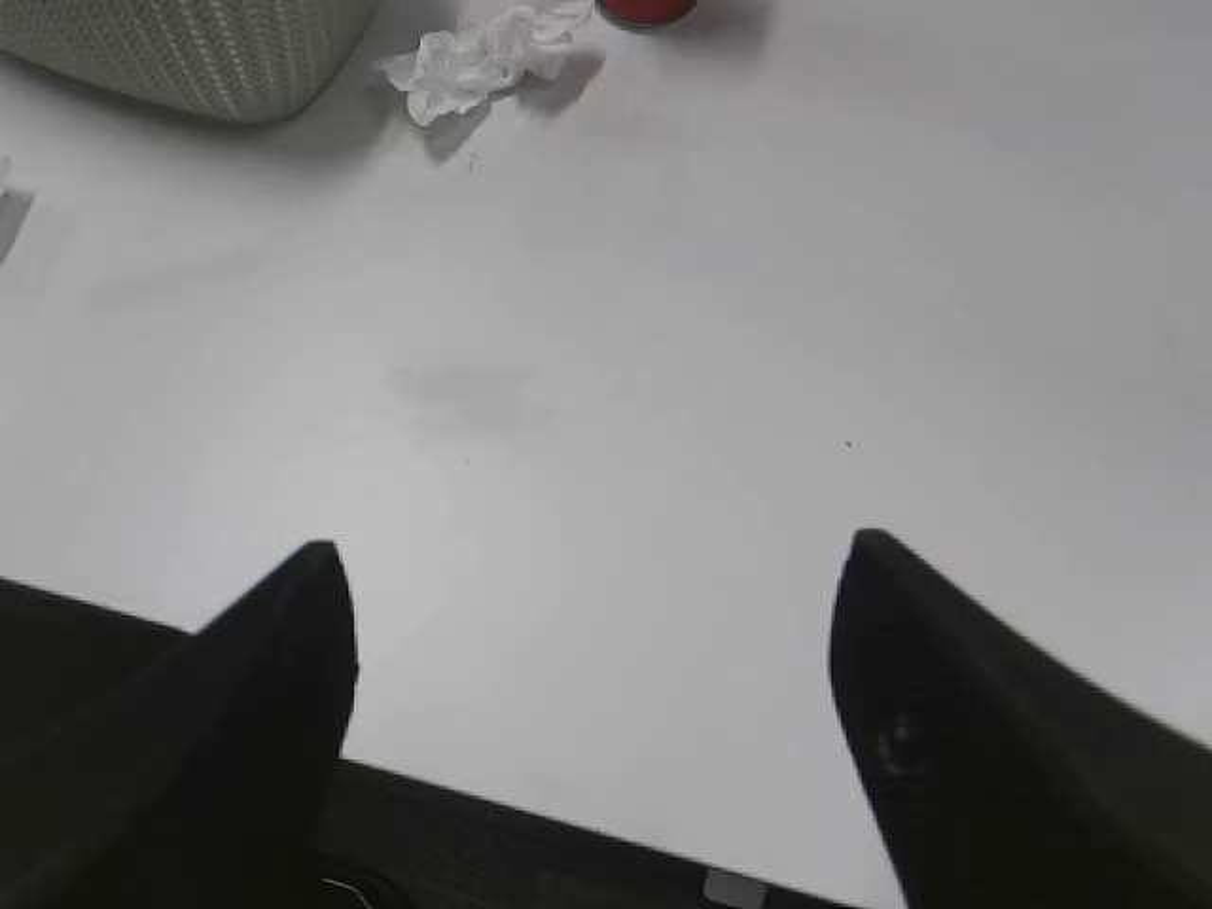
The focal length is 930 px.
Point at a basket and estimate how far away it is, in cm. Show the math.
Pixel: (209, 48)
Edges: (25, 62), (343, 62)
Size in pixels = 343 − 25 = 318 px
Actual size ≈ 12.9 cm
Distance from the camera = focal length × actual size ÷ size in pixels = 930 × 12.9 ÷ 318 = 37.7 cm
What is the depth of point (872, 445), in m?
0.35
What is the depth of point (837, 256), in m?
0.39
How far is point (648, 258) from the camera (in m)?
0.39
